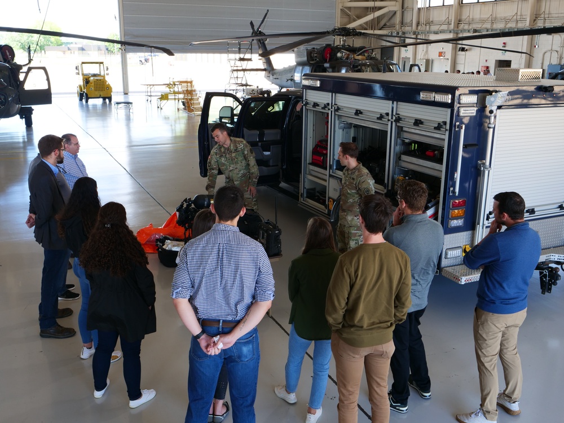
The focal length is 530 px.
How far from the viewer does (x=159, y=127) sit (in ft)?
57.0

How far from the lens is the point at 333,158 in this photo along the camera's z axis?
6688 millimetres

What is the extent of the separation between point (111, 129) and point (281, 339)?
1357 centimetres

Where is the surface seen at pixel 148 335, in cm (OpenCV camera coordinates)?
(-120, 111, 472)

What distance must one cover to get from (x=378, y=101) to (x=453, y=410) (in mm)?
3266

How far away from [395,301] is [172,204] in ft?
20.9

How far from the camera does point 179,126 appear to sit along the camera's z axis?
1780 cm

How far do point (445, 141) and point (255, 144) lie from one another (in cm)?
398

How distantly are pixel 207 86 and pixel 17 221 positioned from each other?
2536 cm

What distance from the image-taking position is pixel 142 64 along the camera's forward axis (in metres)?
30.2

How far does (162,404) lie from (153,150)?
10.4m

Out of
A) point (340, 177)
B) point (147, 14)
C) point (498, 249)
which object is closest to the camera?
point (498, 249)

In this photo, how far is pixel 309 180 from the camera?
746cm

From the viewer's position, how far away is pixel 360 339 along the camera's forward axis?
2914 millimetres

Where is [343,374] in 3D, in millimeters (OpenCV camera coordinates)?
(353, 938, 3029)

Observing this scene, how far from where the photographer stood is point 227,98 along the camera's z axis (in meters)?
24.9

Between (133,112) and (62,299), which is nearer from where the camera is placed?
(62,299)

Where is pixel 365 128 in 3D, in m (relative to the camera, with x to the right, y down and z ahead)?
(1.12, -1.12, 7.07)

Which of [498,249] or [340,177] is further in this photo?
[340,177]

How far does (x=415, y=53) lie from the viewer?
26.7 m

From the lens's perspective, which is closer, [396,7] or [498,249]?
[498,249]

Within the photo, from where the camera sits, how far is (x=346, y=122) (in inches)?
262

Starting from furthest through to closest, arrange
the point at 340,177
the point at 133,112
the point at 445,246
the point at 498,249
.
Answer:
the point at 133,112
the point at 340,177
the point at 445,246
the point at 498,249
